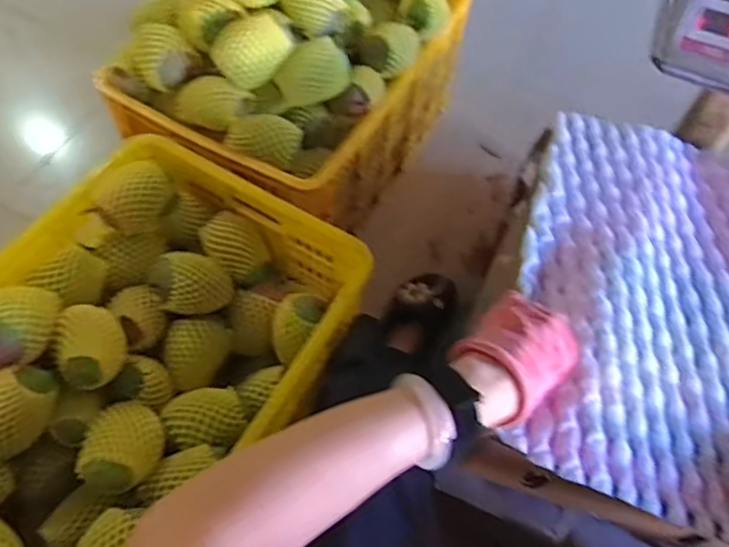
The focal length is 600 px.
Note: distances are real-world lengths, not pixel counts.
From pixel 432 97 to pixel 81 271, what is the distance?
0.736 meters

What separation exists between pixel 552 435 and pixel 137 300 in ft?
1.802

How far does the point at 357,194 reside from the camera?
102.6 cm

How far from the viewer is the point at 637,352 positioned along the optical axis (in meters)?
0.527

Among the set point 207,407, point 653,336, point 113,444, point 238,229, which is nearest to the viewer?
point 653,336

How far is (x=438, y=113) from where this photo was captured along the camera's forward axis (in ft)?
4.083

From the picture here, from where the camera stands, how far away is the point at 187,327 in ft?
2.606

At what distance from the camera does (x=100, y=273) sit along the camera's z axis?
0.783 metres

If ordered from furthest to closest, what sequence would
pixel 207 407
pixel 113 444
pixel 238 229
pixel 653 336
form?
pixel 238 229 → pixel 207 407 → pixel 113 444 → pixel 653 336

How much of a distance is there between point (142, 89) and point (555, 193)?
0.623 metres

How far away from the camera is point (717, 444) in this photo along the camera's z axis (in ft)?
1.665

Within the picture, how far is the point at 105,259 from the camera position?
0.800 metres

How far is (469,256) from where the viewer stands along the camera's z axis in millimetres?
1137

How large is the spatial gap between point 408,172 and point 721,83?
583mm

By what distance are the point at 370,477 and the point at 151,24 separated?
776mm

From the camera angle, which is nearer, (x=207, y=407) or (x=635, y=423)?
(x=635, y=423)

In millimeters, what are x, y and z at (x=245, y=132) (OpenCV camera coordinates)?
(-167, -199, 843)

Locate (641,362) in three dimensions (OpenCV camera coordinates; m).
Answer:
(0.242, 0.077, 0.526)

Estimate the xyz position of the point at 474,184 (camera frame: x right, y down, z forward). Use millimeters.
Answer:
(209, -170, 1151)

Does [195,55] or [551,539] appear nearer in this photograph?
[551,539]

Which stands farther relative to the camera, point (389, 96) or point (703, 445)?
point (389, 96)

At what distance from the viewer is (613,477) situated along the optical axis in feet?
1.586

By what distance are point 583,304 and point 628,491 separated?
16.5cm
